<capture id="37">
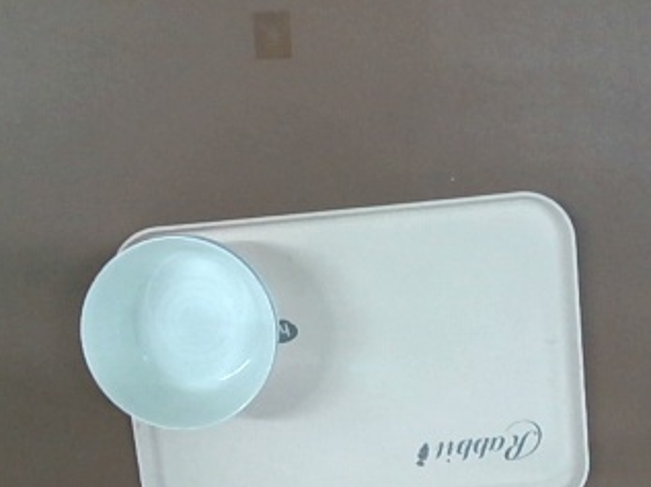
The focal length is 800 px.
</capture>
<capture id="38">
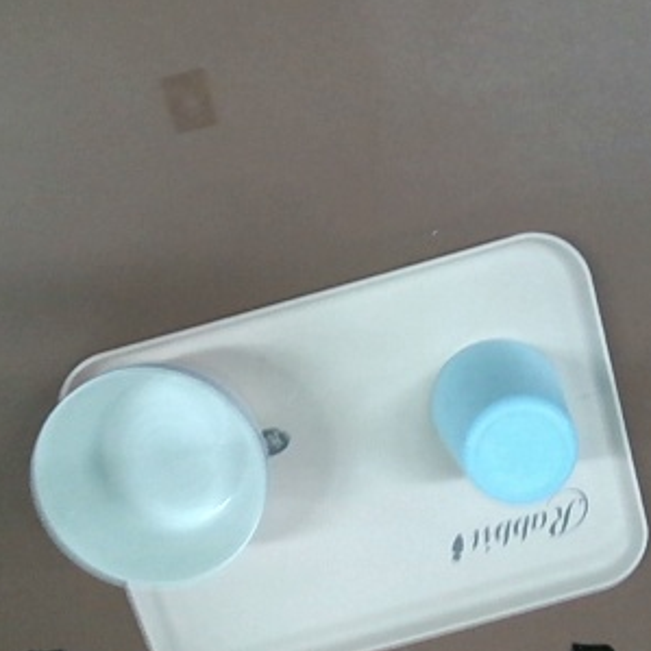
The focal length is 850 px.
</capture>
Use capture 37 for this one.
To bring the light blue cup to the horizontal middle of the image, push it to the right.
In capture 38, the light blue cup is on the right.
